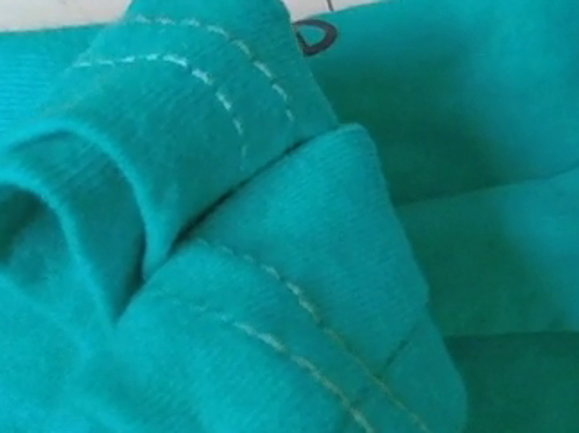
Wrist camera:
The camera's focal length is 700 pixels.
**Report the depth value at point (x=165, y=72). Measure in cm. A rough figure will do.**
7 cm.

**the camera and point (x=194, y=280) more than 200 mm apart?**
No.

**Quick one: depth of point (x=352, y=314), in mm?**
65 mm.

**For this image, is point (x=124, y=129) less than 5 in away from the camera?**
Yes.

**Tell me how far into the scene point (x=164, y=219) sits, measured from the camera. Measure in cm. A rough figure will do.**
6 cm.

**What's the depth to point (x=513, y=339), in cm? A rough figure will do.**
12 cm.

